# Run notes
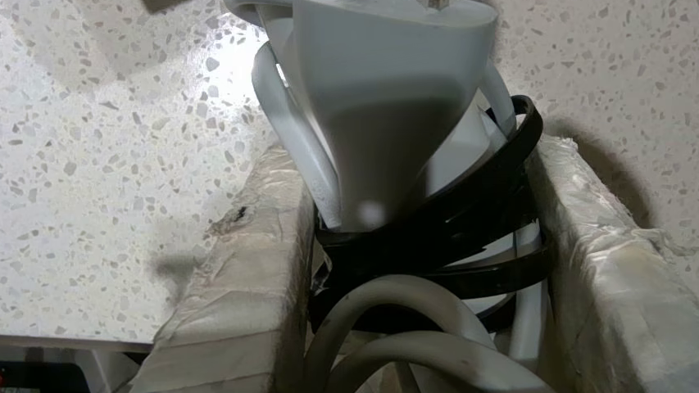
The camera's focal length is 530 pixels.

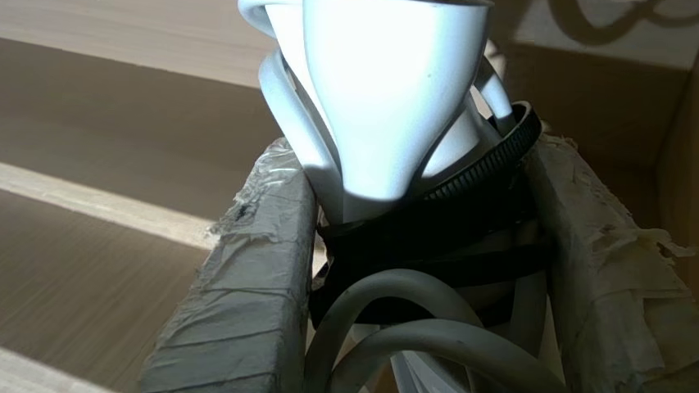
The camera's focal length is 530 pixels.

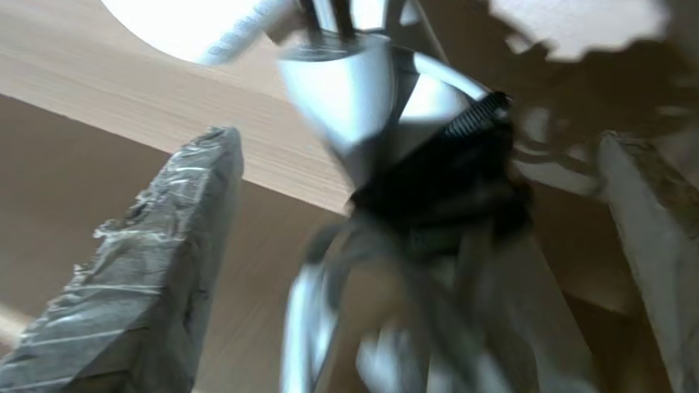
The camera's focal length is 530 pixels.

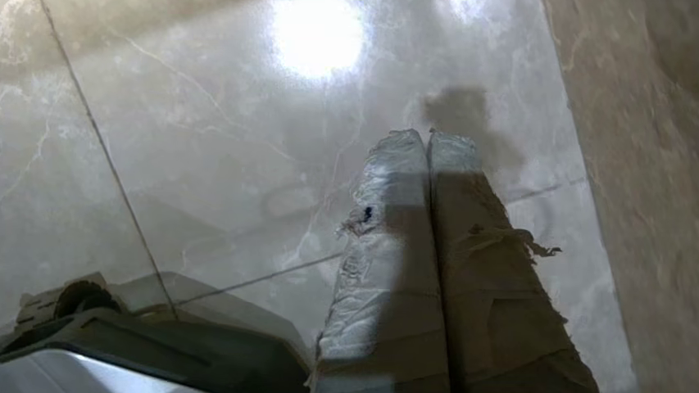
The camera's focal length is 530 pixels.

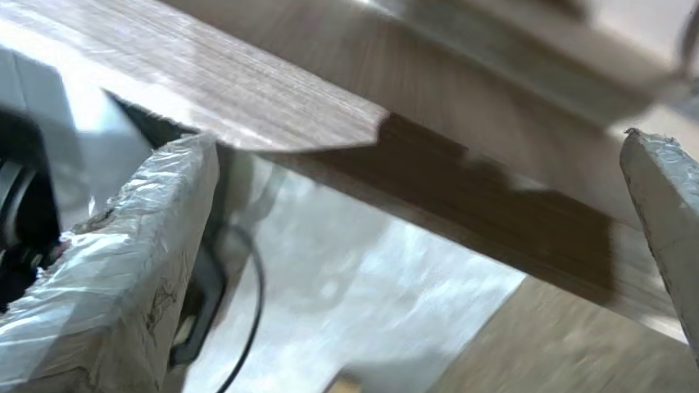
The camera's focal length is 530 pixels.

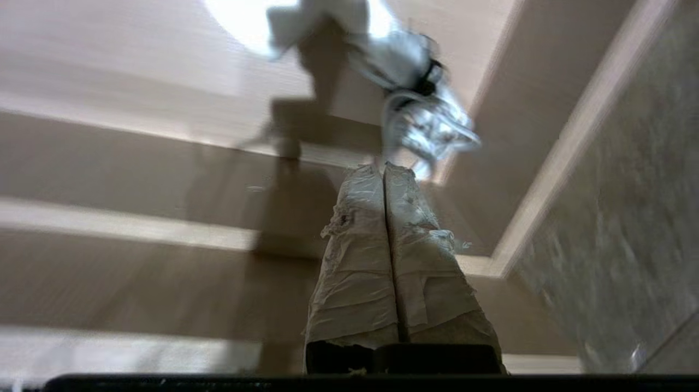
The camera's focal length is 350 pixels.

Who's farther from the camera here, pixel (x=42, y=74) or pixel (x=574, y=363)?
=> Pixel (x=574, y=363).
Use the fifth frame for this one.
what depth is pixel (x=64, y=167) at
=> About 41.2 cm.
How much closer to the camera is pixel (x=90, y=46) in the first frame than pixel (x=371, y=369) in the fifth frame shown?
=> 77.1 cm.
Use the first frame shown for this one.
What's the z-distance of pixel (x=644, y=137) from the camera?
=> About 22.9 cm.
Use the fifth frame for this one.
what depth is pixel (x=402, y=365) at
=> About 96.1 cm.
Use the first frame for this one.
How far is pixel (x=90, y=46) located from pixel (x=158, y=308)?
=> About 10.8 cm.
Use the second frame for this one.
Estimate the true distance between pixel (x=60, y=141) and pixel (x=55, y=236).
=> About 6.0 cm.
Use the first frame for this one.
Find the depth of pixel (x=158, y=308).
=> About 22.9 cm.
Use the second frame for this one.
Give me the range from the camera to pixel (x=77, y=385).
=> About 19.4 cm.
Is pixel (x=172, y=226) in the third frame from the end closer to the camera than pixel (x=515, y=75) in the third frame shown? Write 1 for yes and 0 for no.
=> 0
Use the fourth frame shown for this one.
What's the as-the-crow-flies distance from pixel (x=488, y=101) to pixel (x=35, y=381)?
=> About 53.8 cm.
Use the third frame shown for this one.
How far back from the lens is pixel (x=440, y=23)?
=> About 19.2 cm.
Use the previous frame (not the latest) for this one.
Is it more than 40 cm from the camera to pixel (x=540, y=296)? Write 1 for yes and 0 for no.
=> 1
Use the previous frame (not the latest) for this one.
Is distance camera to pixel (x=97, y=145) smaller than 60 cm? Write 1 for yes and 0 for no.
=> 1
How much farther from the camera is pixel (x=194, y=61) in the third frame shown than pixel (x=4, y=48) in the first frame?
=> 4.4 cm.
